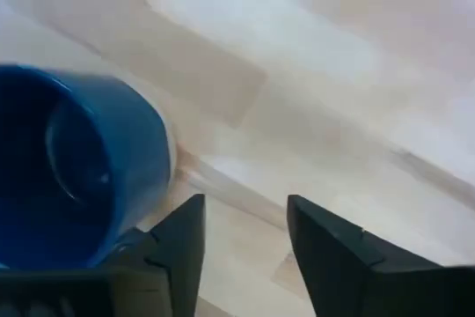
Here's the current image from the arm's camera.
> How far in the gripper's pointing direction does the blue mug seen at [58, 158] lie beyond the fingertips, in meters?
0.104
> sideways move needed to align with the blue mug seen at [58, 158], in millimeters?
137 to the left
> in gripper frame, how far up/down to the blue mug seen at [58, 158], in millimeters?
21 down
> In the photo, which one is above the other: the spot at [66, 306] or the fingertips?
the fingertips
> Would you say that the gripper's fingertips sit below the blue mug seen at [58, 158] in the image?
yes
